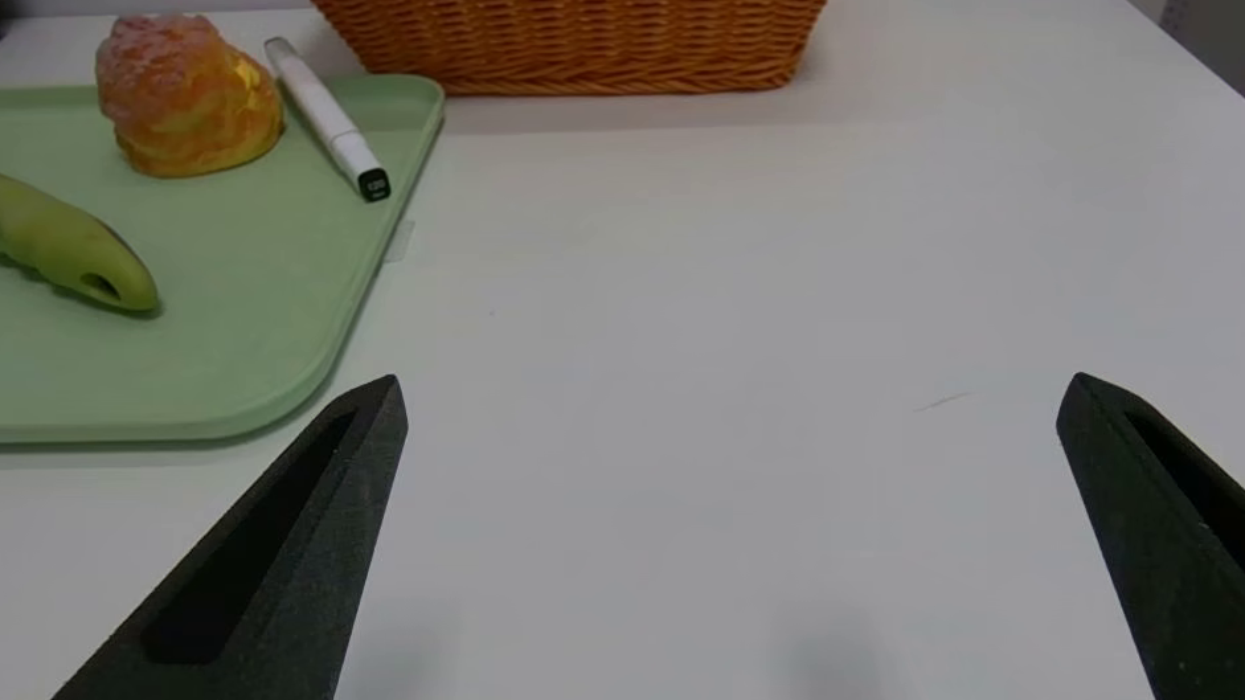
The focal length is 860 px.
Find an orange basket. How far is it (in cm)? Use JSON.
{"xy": [582, 19], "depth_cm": 41.1}
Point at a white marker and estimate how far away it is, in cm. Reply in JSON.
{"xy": [327, 118], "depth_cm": 38.8}
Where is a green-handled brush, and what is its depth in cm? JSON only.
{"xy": [12, 222], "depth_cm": 31.8}
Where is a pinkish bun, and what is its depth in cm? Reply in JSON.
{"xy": [185, 91], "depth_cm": 37.0}
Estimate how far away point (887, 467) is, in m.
0.25
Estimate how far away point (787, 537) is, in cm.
23.4
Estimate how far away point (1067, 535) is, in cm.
23.1
